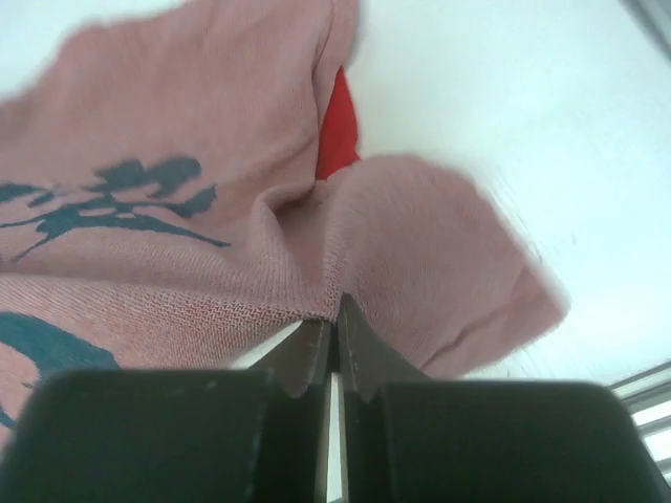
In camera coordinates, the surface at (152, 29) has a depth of 14.9 inches.
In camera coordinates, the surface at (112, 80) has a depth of 15.1 inches.
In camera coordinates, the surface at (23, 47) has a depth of 18.9 inches.
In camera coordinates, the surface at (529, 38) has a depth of 12.4 inches.
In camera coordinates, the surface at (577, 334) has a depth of 12.5 inches.
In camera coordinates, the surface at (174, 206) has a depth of 13.8 inches.
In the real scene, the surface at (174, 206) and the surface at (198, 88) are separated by 4.4 inches, point to point.
